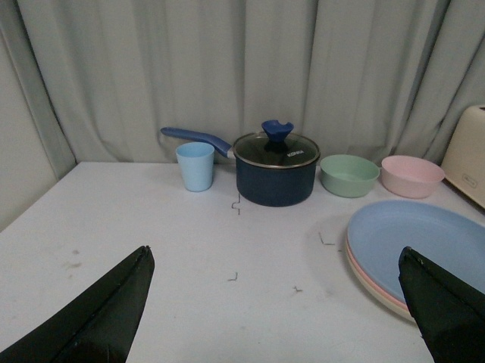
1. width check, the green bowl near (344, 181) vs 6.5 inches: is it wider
no
